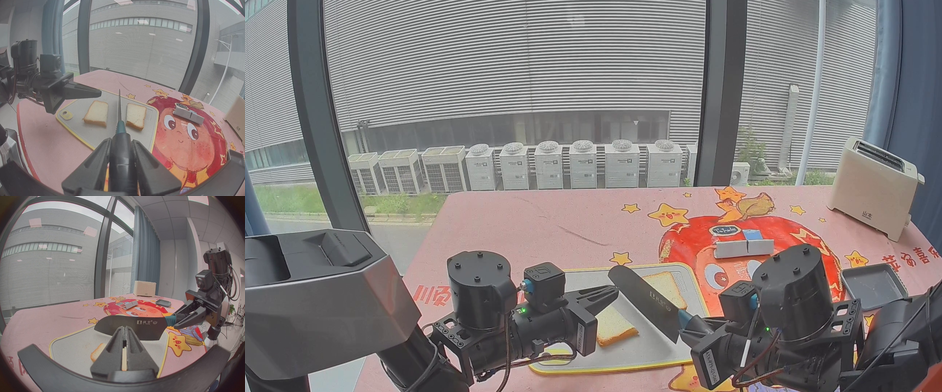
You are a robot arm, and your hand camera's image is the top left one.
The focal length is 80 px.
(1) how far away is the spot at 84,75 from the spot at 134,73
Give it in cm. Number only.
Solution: 64.9
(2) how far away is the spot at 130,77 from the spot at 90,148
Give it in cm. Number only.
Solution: 45.1
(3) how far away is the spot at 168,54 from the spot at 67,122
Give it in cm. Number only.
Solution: 93.0
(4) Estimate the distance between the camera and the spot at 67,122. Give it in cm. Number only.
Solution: 16.6
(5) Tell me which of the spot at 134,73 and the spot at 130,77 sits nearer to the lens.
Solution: spot at 130,77
